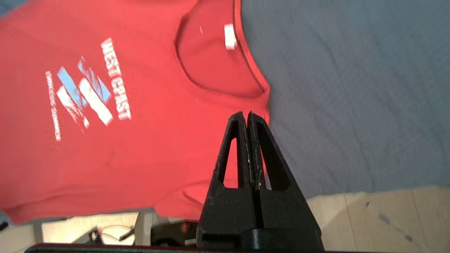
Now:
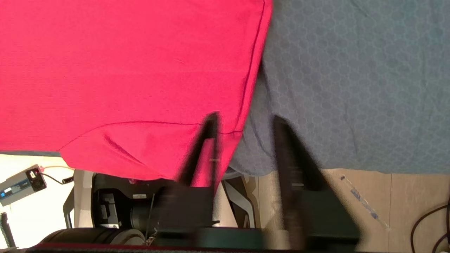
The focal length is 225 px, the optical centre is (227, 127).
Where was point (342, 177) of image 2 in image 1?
[367, 204]
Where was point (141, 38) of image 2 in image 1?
[202, 137]
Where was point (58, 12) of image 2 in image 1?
[156, 129]
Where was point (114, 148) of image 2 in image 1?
[189, 200]
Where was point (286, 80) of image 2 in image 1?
[284, 149]
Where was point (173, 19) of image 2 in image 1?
[218, 127]
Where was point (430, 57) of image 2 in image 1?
[355, 129]
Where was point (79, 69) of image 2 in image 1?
[168, 157]
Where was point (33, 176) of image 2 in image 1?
[95, 236]
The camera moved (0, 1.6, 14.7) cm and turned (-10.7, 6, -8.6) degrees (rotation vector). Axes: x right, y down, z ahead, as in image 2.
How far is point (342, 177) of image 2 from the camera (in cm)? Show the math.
Match in image 1: (367, 204)
Lens distortion: small
Without the rotation = (367, 204) rotated by (10.7, -6, 8.6) degrees = (322, 173)
Disparity in x = 322 - 342 = -20 px
Pixels from centre = 322 - 227 = 95 px
Depth = (focal length × move right - pixels from centre × move ahead) / disparity = (225 × 0 - 95 × 14.7) / (-20) = (0 - 1396.5) / (-20) = -1396.5 / (-20) = 69.8 cm
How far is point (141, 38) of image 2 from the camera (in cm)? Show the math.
Match in image 1: (202, 137)
Lens distortion: small
Without the rotation = (202, 137) rotated by (10.7, -6, 8.6) degrees = (179, 89)
Disparity in y = 89 - 38 = 51 px
Pixels from centre = 89 - 127 = -38 px
Depth = (focal length × move down - pixels from centre × move ahead) / disparity = (225 × 1.6 - (-38) × 14.7) / 51 = (360 - (-558.6)) / 51 = 918.6 / 51 = 18.0 cm
